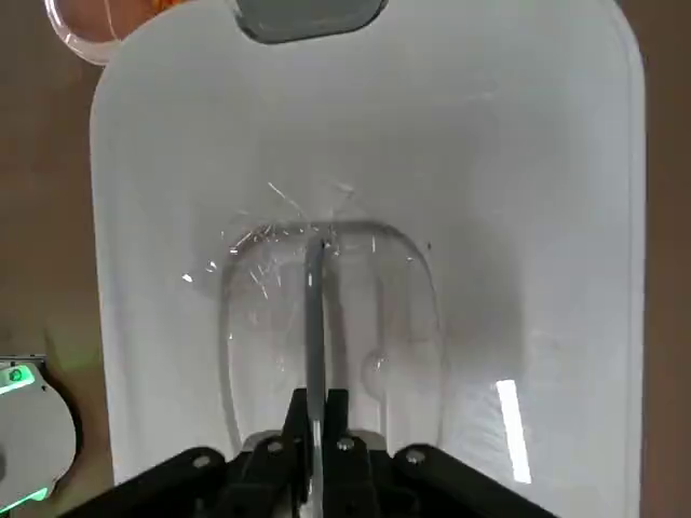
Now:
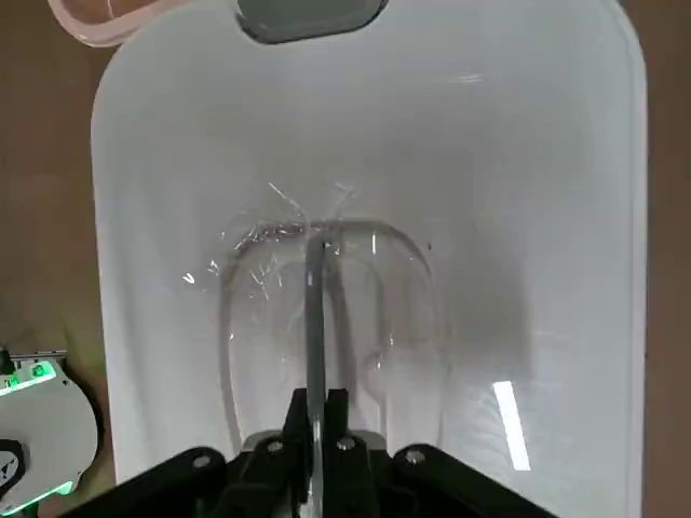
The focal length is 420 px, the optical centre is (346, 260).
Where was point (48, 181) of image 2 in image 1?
[32, 182]
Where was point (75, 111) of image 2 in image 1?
[64, 113]
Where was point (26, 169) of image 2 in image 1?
[9, 168]
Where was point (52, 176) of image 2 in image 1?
[37, 177]
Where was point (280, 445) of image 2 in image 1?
on the gripper
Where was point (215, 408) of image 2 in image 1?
hidden
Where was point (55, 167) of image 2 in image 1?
[41, 169]
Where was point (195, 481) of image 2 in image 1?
on the gripper
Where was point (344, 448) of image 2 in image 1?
on the gripper
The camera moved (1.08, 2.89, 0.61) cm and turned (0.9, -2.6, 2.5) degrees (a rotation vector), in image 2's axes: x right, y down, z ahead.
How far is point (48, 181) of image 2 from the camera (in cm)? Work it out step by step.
Same point in image 1: (32, 182)
Lens distortion: small
With the camera's turn undone = (32, 182) rotated by (-0.9, 2.6, -2.5) degrees = (59, 204)
Disparity in y = 204 − 181 = 23 px
Pixels from centre = 204 − 260 = -56 px
Depth = (focal length × move down − pixels from centre × move ahead) ÷ disparity = (420 × 2.89 − (-56) × 0.61) ÷ 23 = (1213.8 − (-34.16)) ÷ 23 = 1247.96 ÷ 23 = 54.3 cm
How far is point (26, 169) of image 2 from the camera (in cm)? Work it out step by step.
Same point in image 1: (9, 168)
Lens distortion: small
With the camera's turn undone = (9, 168) rotated by (-0.9, 2.6, -2.5) degrees = (37, 192)
Disparity in y = 192 − 169 = 23 px
Pixels from centre = 192 − 260 = -68 px
Depth = (focal length × move down − pixels from centre × move ahead) ÷ disparity = (420 × 2.89 − (-68) × 0.61) ÷ 23 = (1213.8 − (-41.48)) ÷ 23 = 1255.28 ÷ 23 = 54.6 cm
